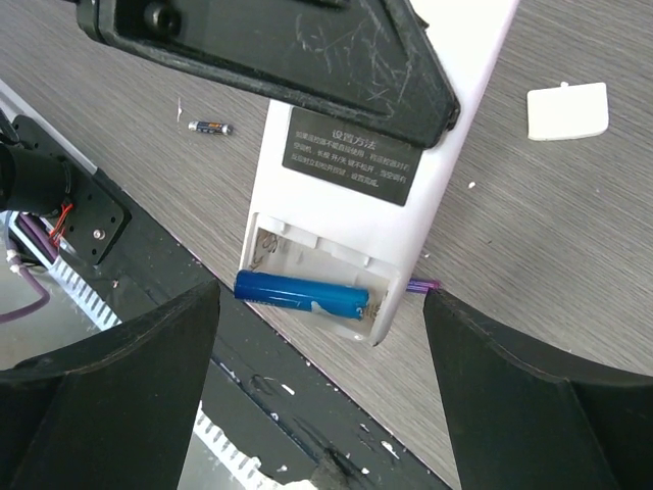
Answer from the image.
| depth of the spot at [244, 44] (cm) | 9.3 |
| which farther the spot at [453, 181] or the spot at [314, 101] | spot at [453, 181] |
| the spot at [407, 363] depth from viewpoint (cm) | 30.7 |
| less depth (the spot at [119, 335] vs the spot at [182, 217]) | spot at [119, 335] |
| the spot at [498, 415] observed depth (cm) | 8.5 |
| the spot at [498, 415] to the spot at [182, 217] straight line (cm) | 34.6 |
